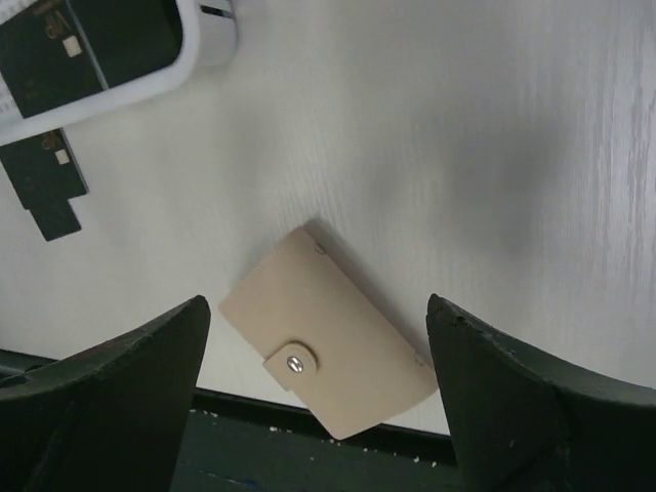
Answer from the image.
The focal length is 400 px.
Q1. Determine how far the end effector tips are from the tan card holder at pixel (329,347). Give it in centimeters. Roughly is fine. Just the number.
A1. 6

